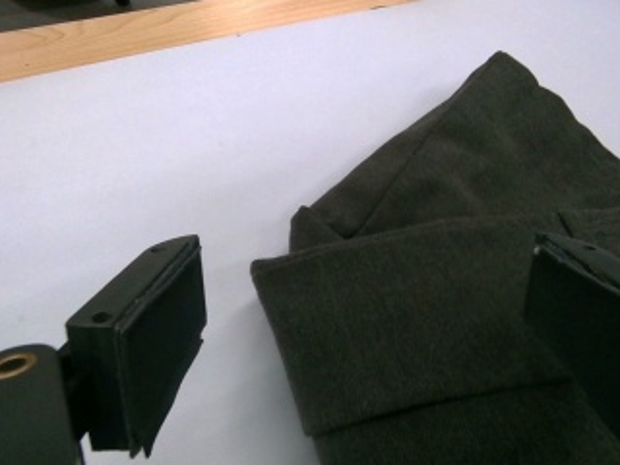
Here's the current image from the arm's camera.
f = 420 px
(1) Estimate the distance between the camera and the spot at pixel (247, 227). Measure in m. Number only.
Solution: 0.194
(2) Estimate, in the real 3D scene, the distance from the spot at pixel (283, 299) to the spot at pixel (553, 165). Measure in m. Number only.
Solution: 0.160
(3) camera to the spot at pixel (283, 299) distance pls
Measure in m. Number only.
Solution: 0.125
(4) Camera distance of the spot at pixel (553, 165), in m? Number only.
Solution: 0.204
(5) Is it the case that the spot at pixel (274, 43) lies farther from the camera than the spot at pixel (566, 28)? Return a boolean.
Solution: False
